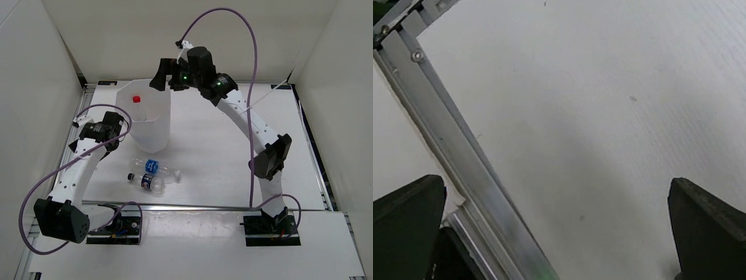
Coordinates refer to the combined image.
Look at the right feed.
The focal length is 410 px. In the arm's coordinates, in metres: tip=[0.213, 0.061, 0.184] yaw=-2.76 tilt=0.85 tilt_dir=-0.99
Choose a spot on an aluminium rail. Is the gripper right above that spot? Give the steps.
Aluminium rail: at (468, 188)
Spot straight below the gripper: (615, 149)
Offset right in the picture ~ -0.135 m
Offset up in the picture ~ -0.039 m
Picture right, in the arm's axes = (cos(yaw), sin(yaw)) = (cos(-2.76), sin(-2.76)) = (-0.928, -0.372)
Picture up, in the arm's axes = (-sin(yaw), cos(yaw)) = (0.372, -0.928)
Move = offset right * picture right + offset up * picture up = -0.135 * (-0.928, -0.372) + (-0.039) * (0.372, -0.928) = (0.111, 0.086) m
Target = tip + move = (0.213, 0.061) + (0.111, 0.086) = (0.324, 0.147) m
Length of the move = sqrt(0.111**2 + 0.086**2) = 0.140 m
Lined up (within 0.02 m)? 0.140 >= 0.02, so no
